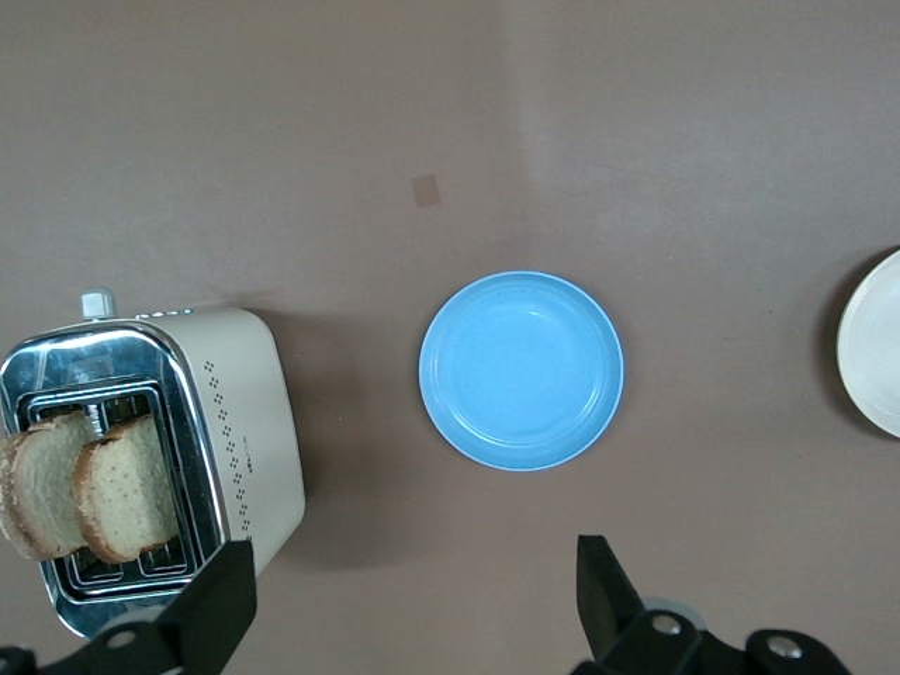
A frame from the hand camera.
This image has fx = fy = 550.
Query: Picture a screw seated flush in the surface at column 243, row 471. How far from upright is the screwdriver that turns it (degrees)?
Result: 87
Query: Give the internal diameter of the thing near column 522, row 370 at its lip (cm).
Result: 18.8
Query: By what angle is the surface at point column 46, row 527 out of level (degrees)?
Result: 82
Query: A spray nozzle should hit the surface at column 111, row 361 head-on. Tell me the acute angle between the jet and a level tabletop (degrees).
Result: 90
